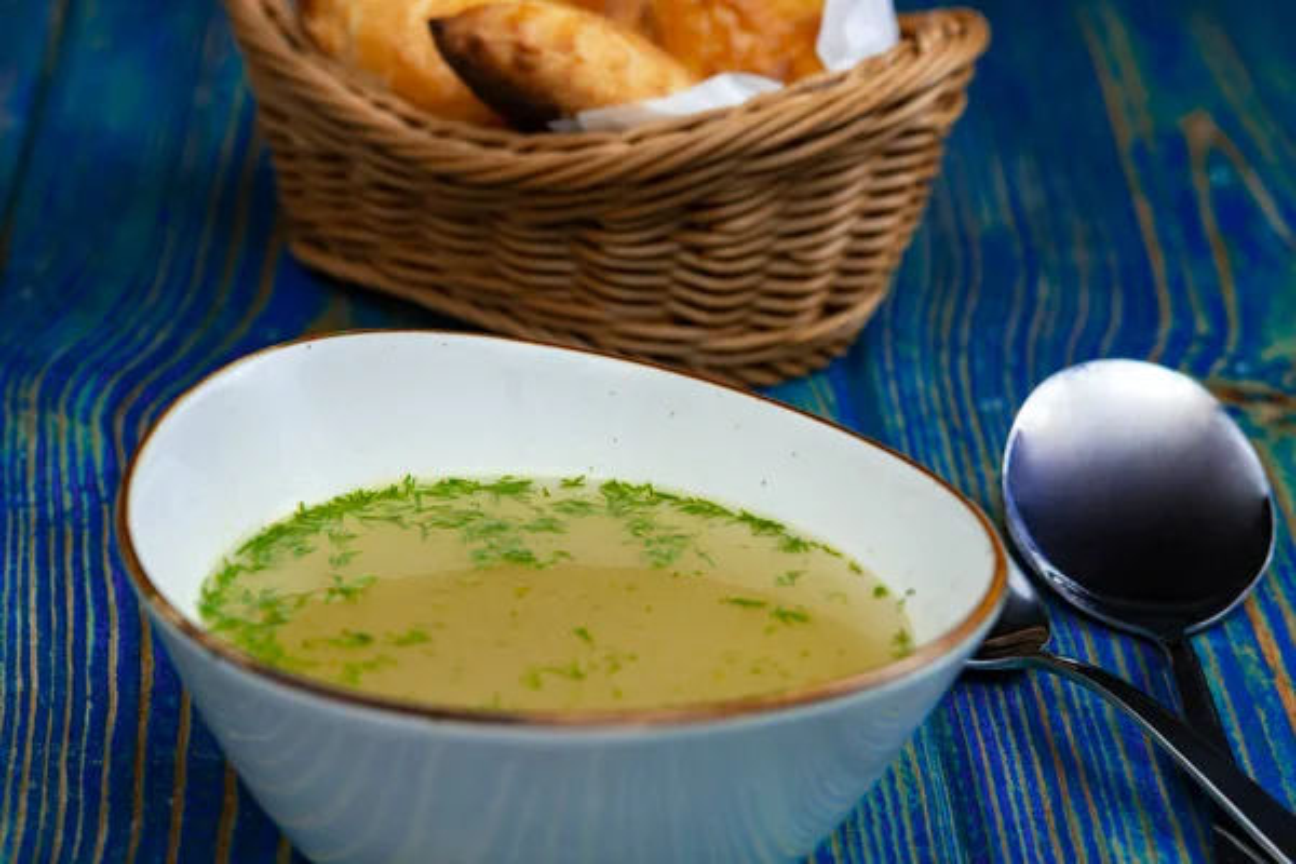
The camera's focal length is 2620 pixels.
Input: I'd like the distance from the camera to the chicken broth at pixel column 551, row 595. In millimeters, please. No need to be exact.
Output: 432
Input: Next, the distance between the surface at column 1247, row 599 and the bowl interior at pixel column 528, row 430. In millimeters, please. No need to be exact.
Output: 154
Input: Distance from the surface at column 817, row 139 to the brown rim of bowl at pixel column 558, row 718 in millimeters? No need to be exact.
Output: 225
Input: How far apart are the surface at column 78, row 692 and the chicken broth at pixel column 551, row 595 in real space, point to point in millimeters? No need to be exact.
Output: 100
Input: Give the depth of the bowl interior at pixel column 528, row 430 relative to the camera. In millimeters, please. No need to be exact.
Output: 488
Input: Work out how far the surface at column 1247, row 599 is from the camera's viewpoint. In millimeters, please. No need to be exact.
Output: 530
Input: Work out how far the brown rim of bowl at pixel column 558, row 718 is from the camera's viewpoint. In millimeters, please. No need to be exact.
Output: 368
